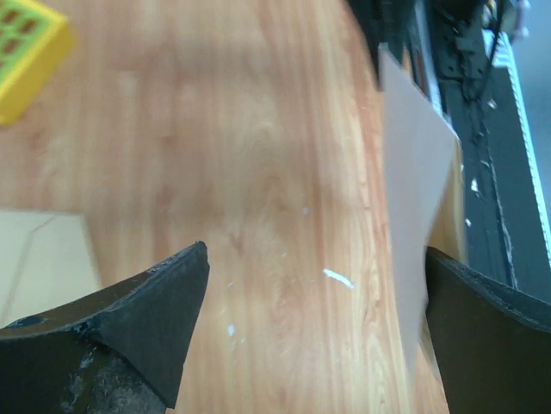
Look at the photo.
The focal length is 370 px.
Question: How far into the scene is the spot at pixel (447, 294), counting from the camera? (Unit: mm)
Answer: 112 millimeters

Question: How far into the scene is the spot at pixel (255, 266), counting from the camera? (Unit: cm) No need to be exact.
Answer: 34 centimeters

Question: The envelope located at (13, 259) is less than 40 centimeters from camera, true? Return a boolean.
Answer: true

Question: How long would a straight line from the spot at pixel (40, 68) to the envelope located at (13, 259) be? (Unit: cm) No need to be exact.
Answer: 16 centimeters

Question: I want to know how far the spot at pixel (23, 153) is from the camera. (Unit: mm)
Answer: 328 millimeters

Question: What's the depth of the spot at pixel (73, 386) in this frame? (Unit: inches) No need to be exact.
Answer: 3 inches

